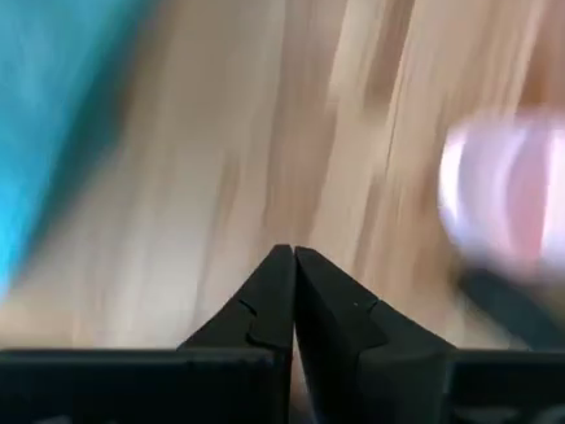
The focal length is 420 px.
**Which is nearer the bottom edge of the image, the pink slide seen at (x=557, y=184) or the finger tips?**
the finger tips

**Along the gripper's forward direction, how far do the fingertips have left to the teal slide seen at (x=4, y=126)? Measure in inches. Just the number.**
5.4

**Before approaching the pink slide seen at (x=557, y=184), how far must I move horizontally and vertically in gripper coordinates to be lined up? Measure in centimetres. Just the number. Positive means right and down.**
[19.8, 3.8]

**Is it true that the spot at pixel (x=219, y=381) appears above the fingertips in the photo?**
no

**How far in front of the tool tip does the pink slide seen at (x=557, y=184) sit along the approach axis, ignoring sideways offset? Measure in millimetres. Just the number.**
183

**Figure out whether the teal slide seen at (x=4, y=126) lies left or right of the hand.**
left

